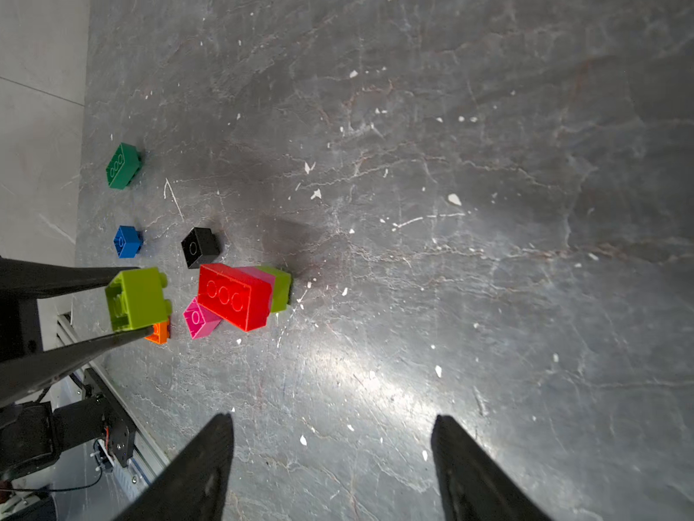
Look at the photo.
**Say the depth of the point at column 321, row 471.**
~25.1 centimeters

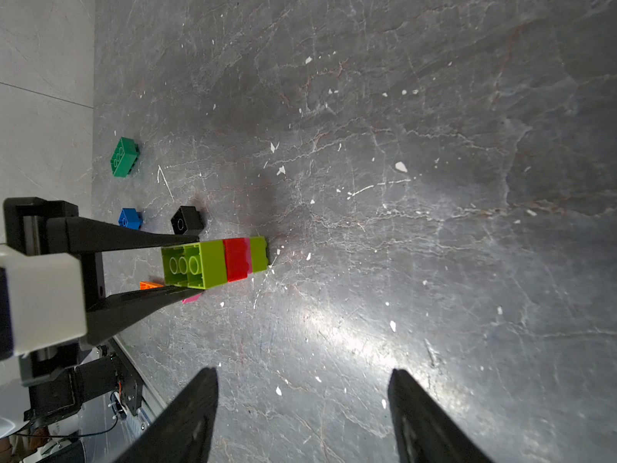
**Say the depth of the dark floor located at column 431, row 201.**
~17.1 centimeters

